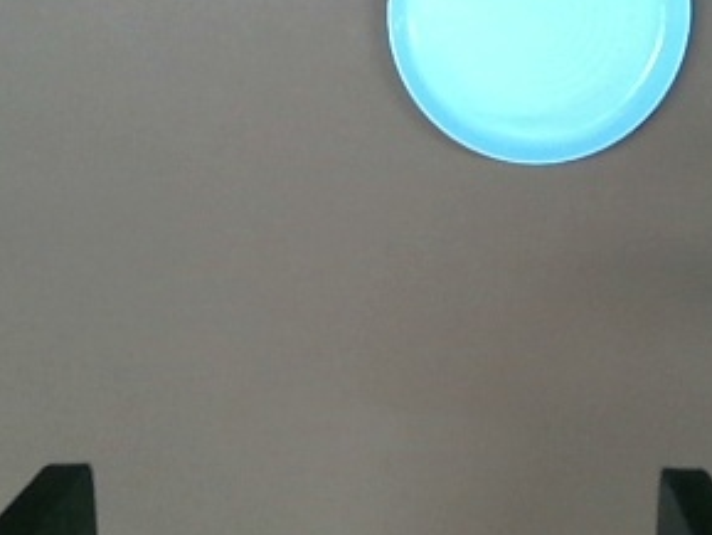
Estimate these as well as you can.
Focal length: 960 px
Find the distance between the spot at (338,385) and the camera.
A. 44.6 cm B. 67.5 cm C. 102.2 cm
=> B
Where along the depth axis is the spot at (161,262), counting from the camera?
A. 67.1 cm B. 260.6 cm C. 513.6 cm D. 132.3 cm
=> A
In this picture, how far from the camera is the spot at (429,48)?
A. 128.7 cm B. 59.3 cm
=> B
distance from camera to the spot at (119,267)?
A. 67.7 cm B. 125.4 cm
=> A
Estimate the camera's range to the spot at (695,395).
A. 63.6 cm B. 36.1 cm C. 20.5 cm D. 11.7 cm
=> A
How far would I have to move to get from the spot at (119,267) to the spot at (651,334) in a straight line?
A. 17.5 cm B. 36.4 cm C. 76.1 cm
=> B
